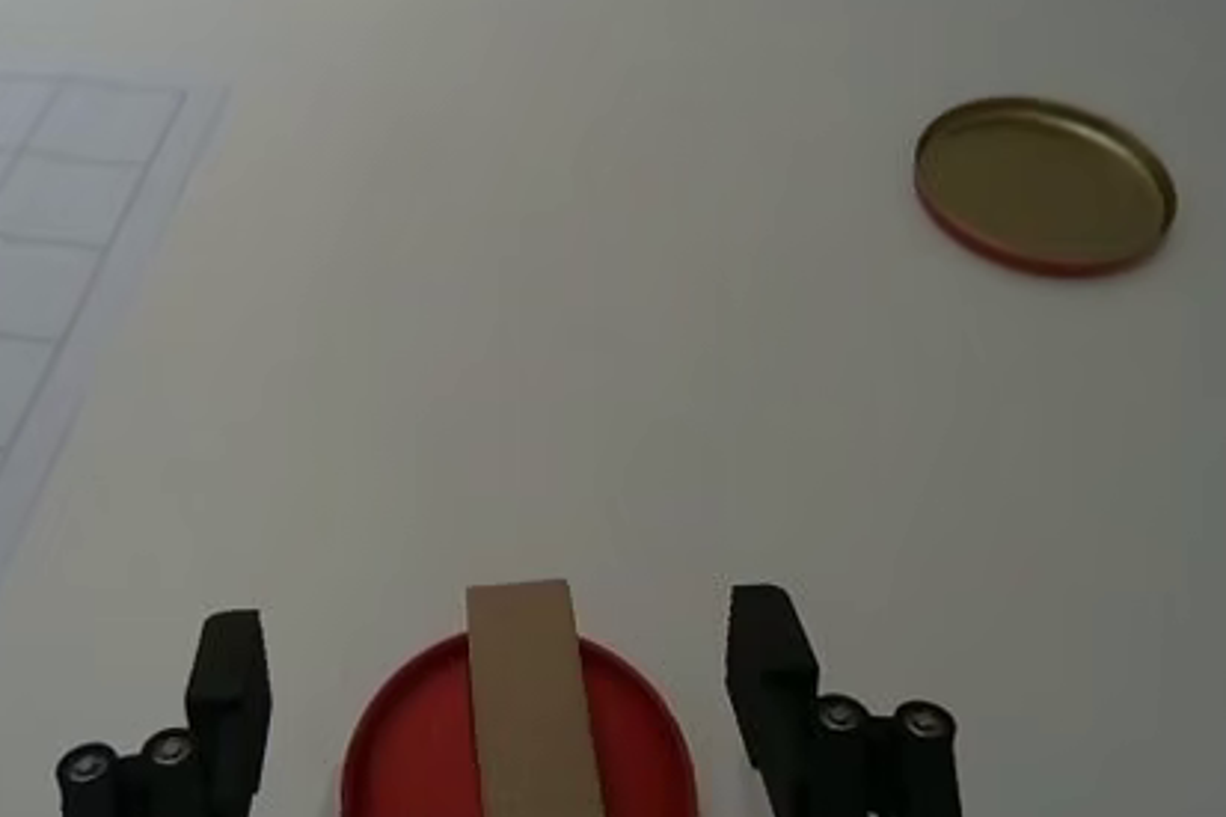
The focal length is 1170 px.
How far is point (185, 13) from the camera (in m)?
0.37
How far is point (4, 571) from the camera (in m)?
0.25
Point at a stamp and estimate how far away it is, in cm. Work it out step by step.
Position in the image: (532, 726)
Opposite edges: (477, 734), (589, 723)
Size in the image = sqrt((589 - 477)^2 + (734 - 723)^2) = 113 px
Real size: about 1.9 cm
Depth = focal length * real size / size in the image = 1170 * 1.9 / 113 = 19.7 cm
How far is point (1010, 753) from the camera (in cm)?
22.4
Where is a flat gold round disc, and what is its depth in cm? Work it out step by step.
Position in the image: (1046, 179)
Opposite edges: (915, 187), (1174, 187)
Size in the image = 1174 - 915 = 259 px
Real size: about 6.8 cm
Depth = focal length * real size / size in the image = 1170 * 6.8 / 259 = 30.7 cm
